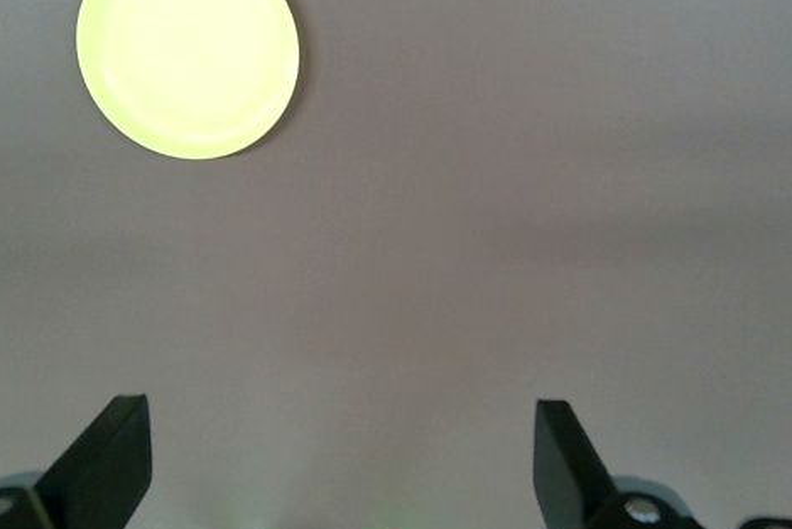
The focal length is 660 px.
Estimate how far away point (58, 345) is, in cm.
63.7
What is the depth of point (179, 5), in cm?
54.9
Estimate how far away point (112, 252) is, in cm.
61.1
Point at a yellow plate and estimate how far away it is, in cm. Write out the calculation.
Pixel: (186, 44)
Opposite edges: (76, 47), (299, 47)
Size in pixels = 299 - 76 = 223 px
Physical size ≈ 18.7 cm
Depth = focal length * physical size / size in pixels = 660 * 18.7 / 223 = 55.3 cm
